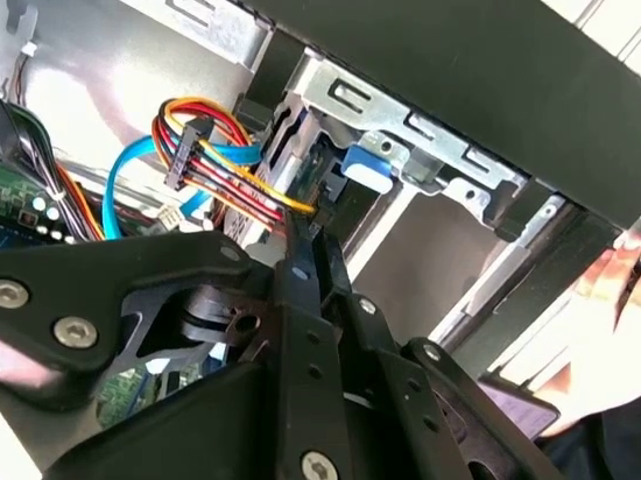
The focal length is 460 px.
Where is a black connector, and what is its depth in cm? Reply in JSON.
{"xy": [198, 128], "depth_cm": 15.5}
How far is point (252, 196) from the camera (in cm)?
15.6
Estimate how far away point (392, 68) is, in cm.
12.0
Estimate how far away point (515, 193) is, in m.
0.148
